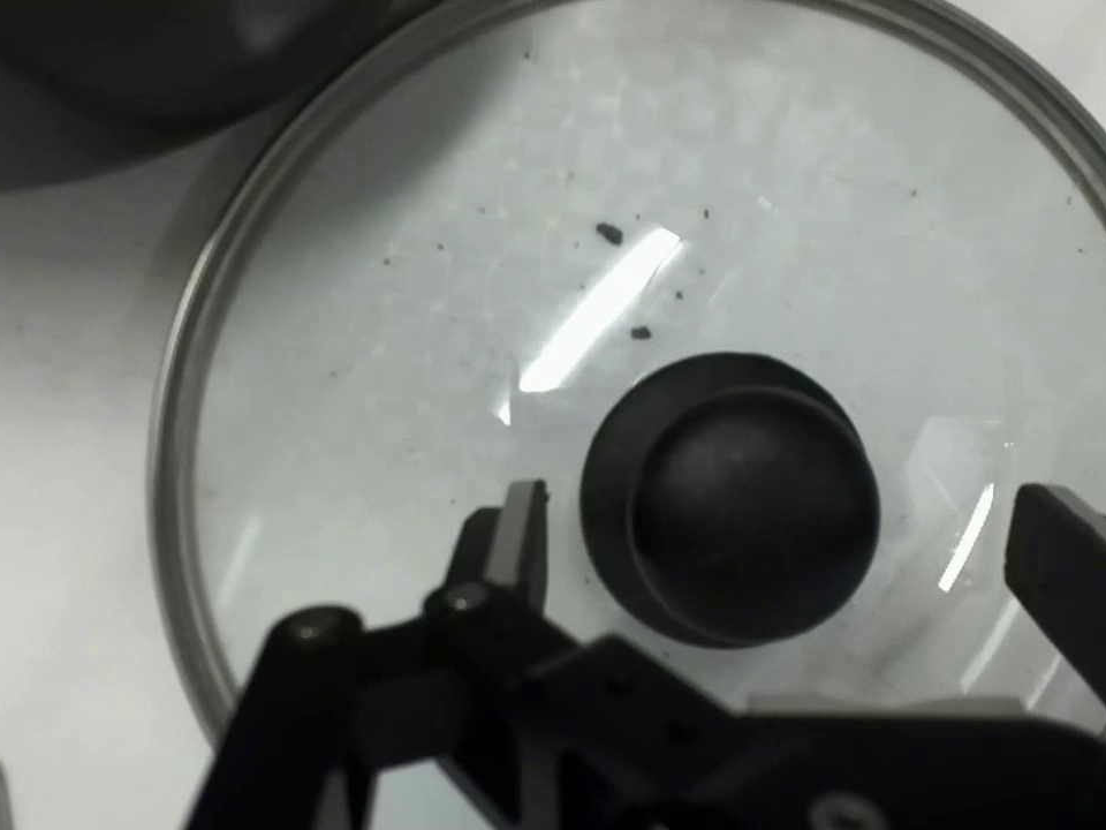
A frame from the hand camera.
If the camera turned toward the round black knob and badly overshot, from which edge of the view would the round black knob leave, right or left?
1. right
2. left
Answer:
2. left
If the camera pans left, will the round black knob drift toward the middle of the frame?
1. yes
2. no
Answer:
2. no
